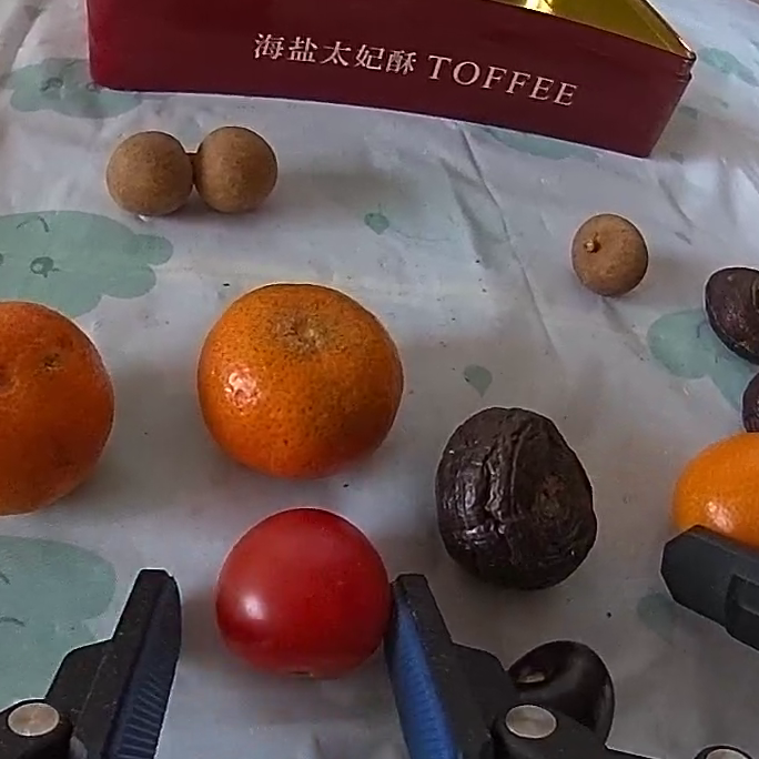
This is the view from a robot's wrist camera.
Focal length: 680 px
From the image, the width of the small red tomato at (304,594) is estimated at 30 millimetres.
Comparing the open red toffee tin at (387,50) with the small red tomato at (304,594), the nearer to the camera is the small red tomato.
